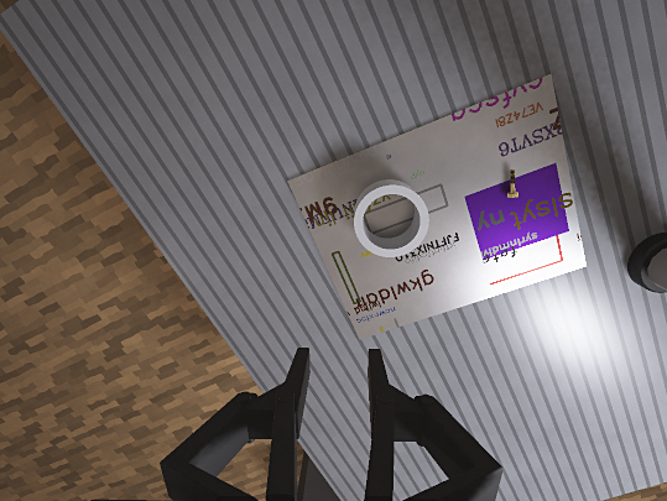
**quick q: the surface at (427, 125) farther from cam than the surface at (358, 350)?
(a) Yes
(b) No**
b

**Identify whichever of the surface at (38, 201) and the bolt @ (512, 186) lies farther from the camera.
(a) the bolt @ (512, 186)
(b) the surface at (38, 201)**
b

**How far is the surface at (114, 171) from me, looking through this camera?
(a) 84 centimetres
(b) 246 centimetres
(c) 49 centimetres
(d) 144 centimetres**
c

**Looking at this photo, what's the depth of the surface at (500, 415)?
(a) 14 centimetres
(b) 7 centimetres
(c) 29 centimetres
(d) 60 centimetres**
d

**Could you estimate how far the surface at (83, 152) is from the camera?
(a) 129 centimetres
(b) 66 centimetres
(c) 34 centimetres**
a

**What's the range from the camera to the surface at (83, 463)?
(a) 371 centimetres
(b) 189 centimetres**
b

